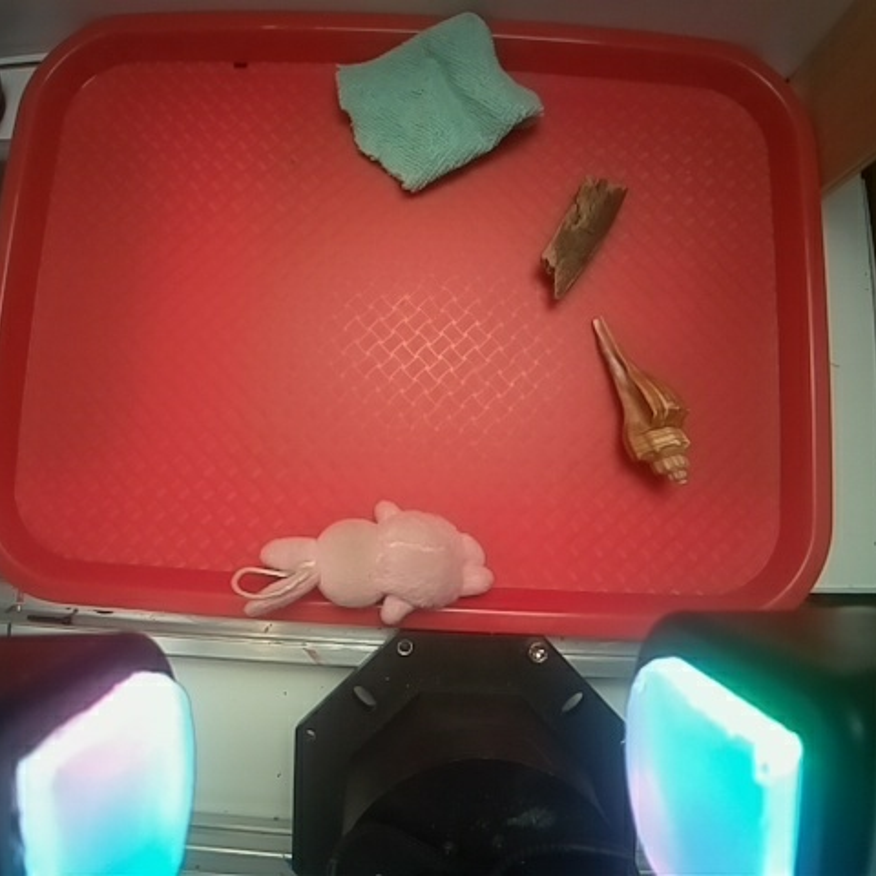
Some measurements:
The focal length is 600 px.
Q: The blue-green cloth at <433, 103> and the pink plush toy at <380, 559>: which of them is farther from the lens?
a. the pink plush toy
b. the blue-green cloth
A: b
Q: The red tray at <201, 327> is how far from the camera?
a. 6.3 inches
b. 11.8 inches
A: b
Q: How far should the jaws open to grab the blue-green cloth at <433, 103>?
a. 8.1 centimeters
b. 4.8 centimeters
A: a
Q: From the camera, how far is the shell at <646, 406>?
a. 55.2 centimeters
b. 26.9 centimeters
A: b
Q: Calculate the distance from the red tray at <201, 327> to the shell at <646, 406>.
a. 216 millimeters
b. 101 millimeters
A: a
